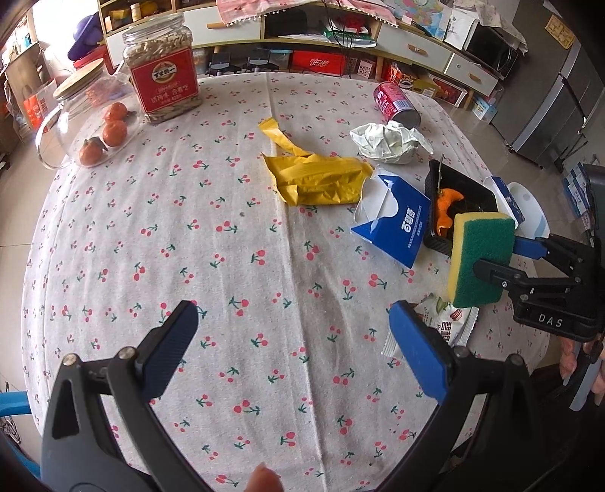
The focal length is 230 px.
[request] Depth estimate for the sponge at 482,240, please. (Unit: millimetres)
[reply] The camera is 148 mm from the sponge at 482,240.
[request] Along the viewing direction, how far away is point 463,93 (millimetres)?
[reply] Roughly 997 mm.
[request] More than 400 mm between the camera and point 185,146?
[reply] no
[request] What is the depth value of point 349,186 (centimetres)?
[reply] It's 22.8 cm away.
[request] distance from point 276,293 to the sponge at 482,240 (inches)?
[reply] About 7.1 in.
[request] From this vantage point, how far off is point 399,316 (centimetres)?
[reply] Maybe 9.8 cm.
